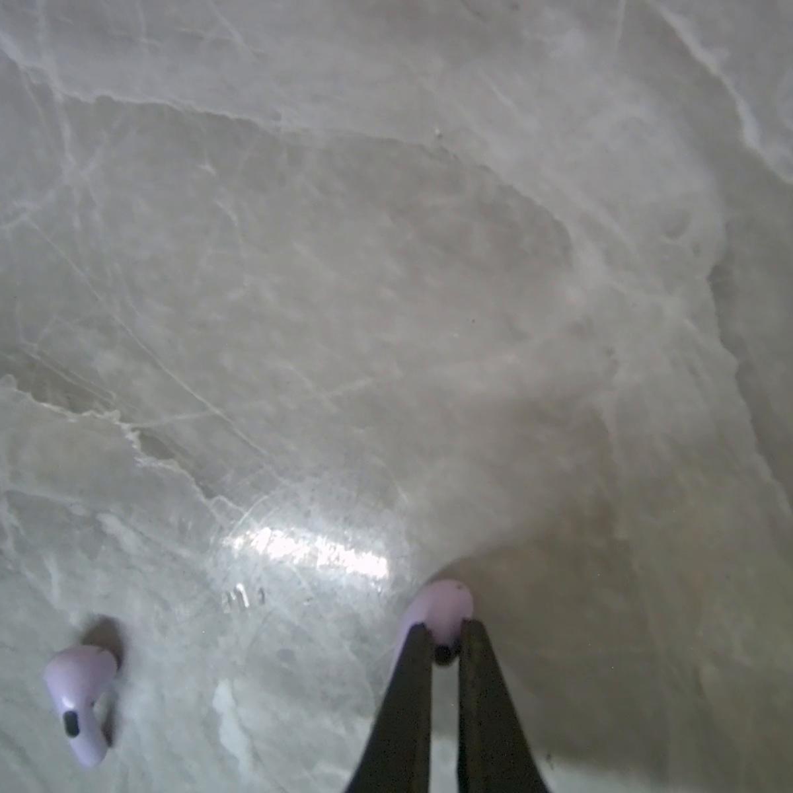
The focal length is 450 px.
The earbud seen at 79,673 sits 9.5 cm from the gripper's fingertips.
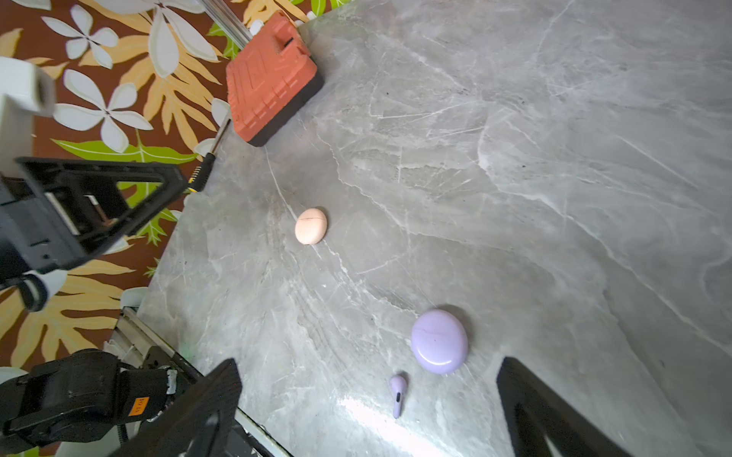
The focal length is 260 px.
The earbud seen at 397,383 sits 16.6 cm from the gripper's fingertips.
